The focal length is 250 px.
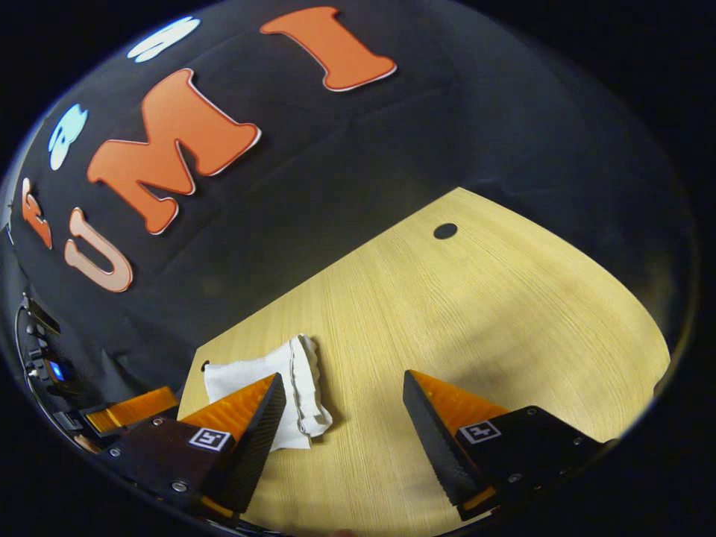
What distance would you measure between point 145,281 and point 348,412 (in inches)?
25.88

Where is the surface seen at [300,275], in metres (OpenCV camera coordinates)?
(-0.152, 0.021, 0.616)

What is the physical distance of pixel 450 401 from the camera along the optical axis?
0.098m

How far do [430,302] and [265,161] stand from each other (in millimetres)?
416

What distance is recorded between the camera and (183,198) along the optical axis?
383 millimetres

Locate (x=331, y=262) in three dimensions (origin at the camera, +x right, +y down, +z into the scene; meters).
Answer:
(-0.068, -0.016, 0.612)

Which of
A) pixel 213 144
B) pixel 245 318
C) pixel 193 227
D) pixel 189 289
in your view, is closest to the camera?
pixel 213 144

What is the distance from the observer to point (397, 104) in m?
0.372

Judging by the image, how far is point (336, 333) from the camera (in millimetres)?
430

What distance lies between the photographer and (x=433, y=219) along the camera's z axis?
504mm

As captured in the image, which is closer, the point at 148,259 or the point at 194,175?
the point at 194,175

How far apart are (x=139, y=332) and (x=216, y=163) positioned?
791 millimetres

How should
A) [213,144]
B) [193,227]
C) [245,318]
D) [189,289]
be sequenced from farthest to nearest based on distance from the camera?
[245,318]
[189,289]
[193,227]
[213,144]

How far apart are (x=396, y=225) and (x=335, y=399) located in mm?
447

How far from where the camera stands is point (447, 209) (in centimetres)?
50.0

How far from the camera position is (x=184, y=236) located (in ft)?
1.450

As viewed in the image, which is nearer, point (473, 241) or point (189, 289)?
point (473, 241)

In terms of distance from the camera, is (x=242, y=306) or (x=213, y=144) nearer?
(x=213, y=144)

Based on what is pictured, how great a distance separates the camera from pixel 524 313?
0.839 ft

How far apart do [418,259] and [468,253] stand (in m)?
0.101

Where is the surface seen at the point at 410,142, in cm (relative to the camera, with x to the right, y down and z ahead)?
(11.8, -30.3, 43.8)

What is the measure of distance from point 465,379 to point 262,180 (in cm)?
51.0

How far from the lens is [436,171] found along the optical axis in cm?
49.9
